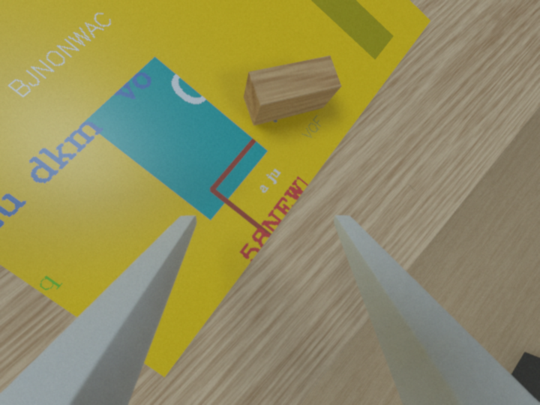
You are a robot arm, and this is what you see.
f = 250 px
required lateral move for the block	right
required lateral move for pixel (153, 213)	left
required lateral move for pixel (288, 150)	right
required lateral move for pixel (82, 36)	left
Vertical direction from the gripper axis to pixel (288, 150) in wrist view	up
gripper approach distance the block (cm)	6.9
sensor-to-pixel (288, 150) distance (cm)	18.3
vertical aim offset for the block, gripper frame (cm)	5.3 up
